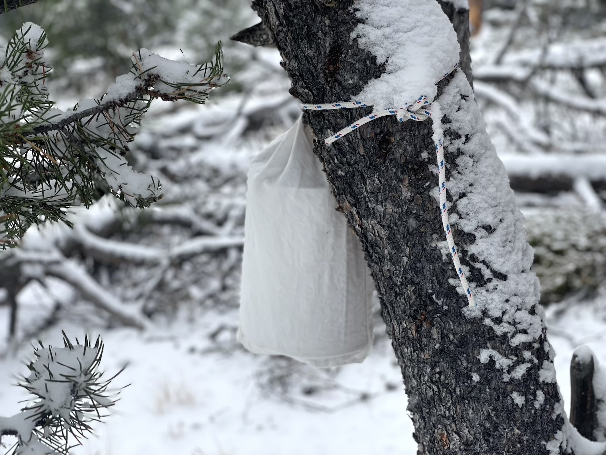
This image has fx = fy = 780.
1. Is the bare branch stub at x=582, y=393 bigger than the white fabric bag, or the other way around? Format: JSON
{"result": "white fabric bag"}
2. Do you know how wide the white fabric bag is, in cm? Format: JSON
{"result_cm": 16.8}
3. Please determine how far apart the bare branch stub at x=582, y=393 and the white fabric bag at x=302, y=261 are. Report lengths in cm. Format: JSON
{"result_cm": 44.0}
